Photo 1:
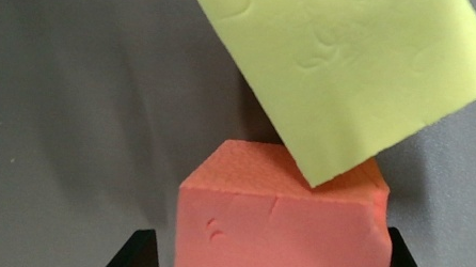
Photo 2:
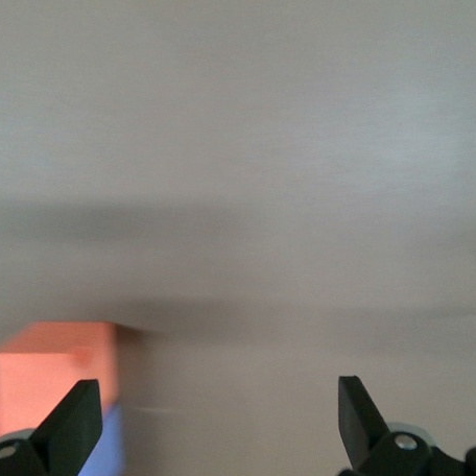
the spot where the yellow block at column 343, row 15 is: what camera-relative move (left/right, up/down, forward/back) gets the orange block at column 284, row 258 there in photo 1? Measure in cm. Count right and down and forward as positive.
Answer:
[+1, -6, -1]
